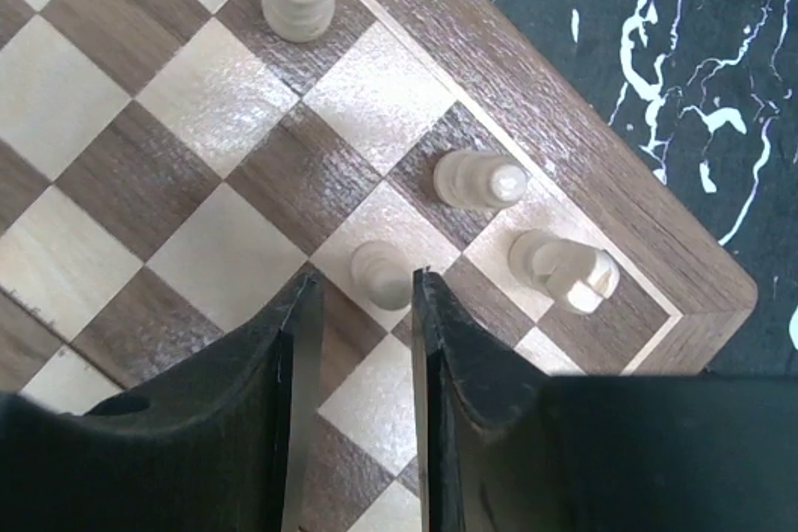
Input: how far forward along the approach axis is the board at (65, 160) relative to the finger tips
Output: 3.4 cm
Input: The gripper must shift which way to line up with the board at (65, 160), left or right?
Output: Left
